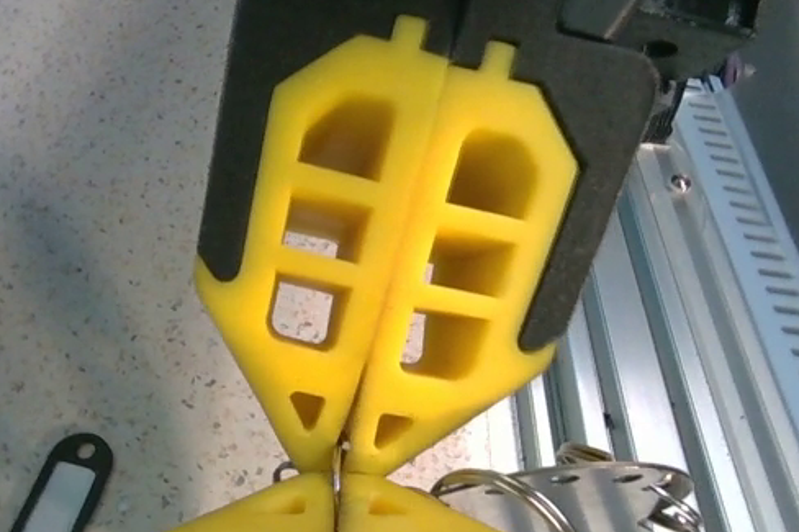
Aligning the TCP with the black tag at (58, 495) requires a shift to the left.
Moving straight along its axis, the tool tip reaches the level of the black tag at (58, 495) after 8.6 centimeters.
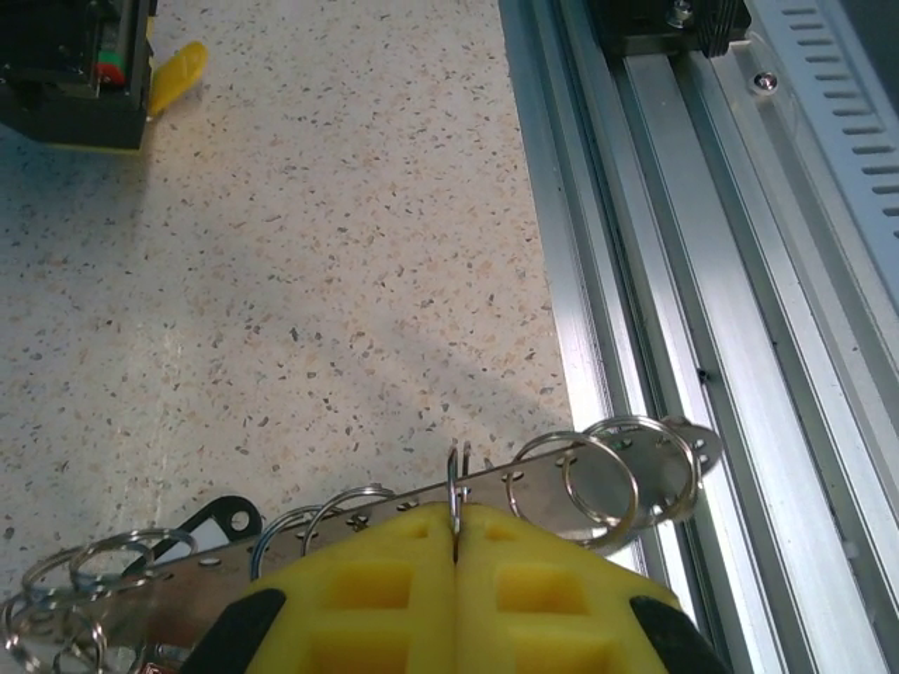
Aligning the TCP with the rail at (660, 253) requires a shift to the right.
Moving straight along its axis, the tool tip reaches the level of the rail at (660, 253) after 14.2 centimeters.
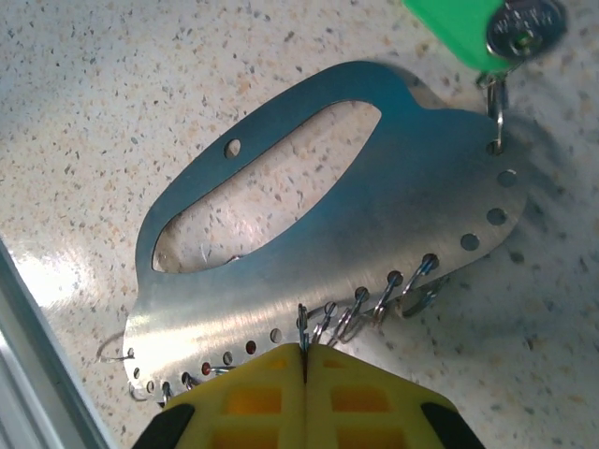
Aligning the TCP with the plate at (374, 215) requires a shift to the right.
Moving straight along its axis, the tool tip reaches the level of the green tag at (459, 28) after 5.2 centimeters.
